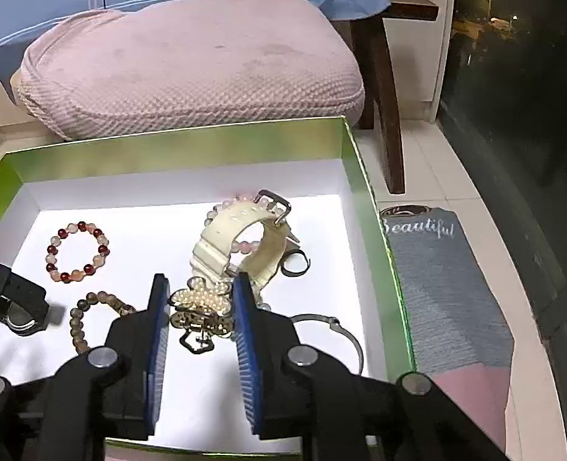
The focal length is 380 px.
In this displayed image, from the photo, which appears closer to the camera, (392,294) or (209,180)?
(392,294)

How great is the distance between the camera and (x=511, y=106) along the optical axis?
30.16 inches

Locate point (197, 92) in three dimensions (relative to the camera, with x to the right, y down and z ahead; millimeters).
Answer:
(-67, -110, 280)

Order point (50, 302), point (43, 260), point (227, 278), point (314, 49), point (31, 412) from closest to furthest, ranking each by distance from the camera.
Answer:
point (31, 412) < point (227, 278) < point (50, 302) < point (43, 260) < point (314, 49)

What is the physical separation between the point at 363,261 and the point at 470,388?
0.341ft

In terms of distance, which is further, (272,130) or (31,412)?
(272,130)

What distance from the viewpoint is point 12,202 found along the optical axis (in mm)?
252

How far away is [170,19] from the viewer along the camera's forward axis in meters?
0.418

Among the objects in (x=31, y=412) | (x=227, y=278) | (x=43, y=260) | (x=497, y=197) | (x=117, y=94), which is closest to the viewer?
(x=31, y=412)

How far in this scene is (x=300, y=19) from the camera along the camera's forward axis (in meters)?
0.409

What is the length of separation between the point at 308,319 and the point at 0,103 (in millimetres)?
1296

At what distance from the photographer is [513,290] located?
73.1 centimetres

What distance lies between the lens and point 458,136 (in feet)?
3.381

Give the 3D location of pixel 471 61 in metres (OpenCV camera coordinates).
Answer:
(0.561, -0.448, 0.895)

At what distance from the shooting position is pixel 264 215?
210 mm

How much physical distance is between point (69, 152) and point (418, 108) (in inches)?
43.27

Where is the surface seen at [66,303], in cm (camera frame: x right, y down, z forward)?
(-15.0, 5.6, 23.0)

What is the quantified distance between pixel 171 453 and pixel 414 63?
44.33 inches

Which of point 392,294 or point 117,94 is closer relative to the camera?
point 392,294

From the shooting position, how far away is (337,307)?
230 millimetres

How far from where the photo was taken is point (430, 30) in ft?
2.978

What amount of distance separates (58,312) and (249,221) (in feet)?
0.500

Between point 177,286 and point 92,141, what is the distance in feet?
0.402
